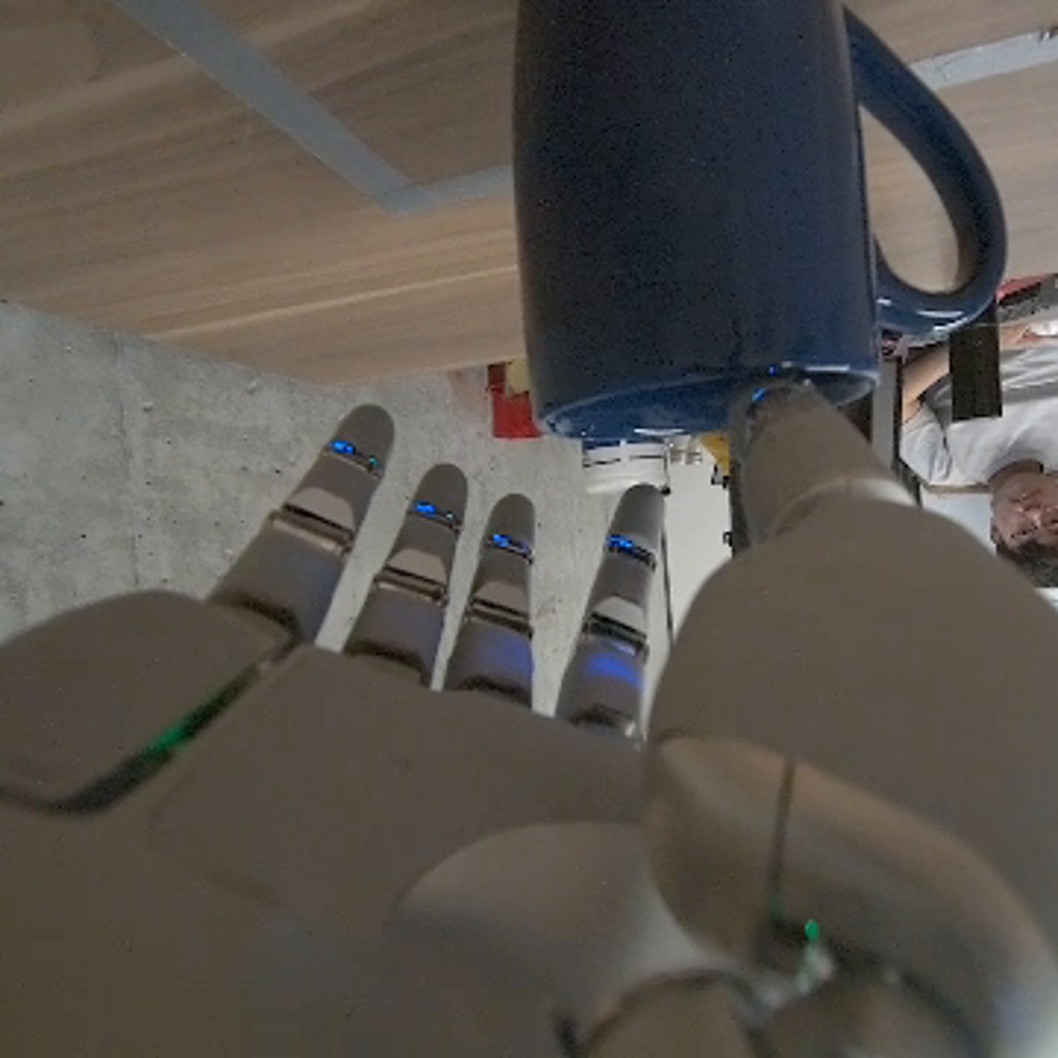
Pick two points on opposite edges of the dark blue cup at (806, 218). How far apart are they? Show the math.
Real size ~ 11.5 cm
Opposite edges: (518, 218), (1000, 218)
Size in the image = 1000 - 518 = 482 px
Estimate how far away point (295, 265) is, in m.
0.314
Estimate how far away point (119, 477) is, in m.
0.383
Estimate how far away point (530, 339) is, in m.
0.144
